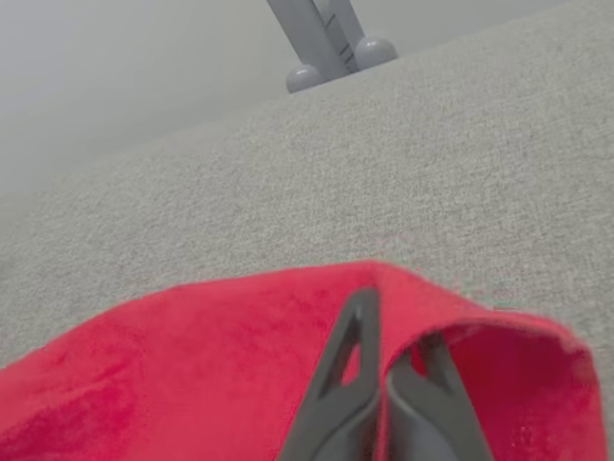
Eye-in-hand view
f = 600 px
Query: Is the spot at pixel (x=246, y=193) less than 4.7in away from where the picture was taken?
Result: No.
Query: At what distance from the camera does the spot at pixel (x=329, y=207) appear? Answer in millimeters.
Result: 228
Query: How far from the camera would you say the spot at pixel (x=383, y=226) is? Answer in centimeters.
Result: 20.6
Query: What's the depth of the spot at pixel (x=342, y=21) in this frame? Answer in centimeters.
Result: 55.0
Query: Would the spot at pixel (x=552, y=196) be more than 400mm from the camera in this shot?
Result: No.
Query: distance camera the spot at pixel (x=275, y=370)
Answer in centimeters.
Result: 15.5
